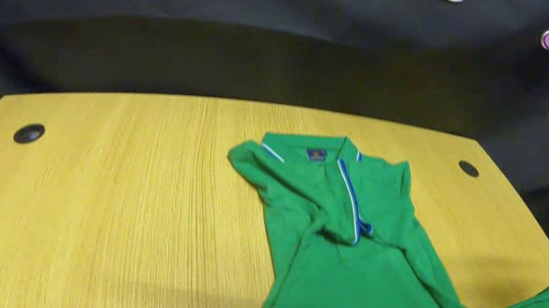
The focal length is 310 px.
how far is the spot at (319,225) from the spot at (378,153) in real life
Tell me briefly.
I'd say 18.2 centimeters.

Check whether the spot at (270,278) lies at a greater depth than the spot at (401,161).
No.

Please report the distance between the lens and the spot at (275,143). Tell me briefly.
It's 37.7 centimeters away.

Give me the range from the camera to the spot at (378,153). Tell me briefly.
Estimated at 41.1 centimeters.

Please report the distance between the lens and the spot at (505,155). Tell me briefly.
The spot at (505,155) sits about 47.7 centimeters away.

